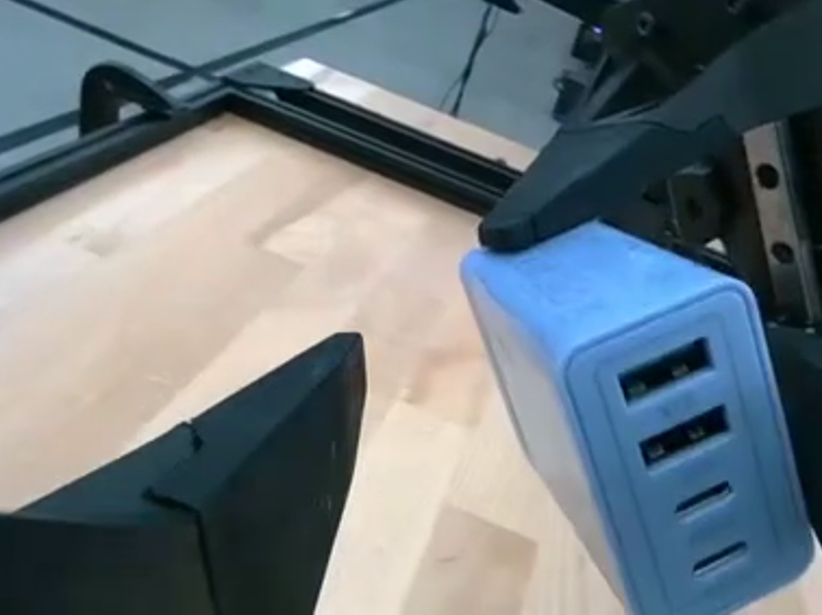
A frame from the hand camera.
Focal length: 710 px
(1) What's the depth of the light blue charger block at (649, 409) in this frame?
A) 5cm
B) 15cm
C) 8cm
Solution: C)
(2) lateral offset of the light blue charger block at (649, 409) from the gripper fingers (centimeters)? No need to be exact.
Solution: 1cm to the right
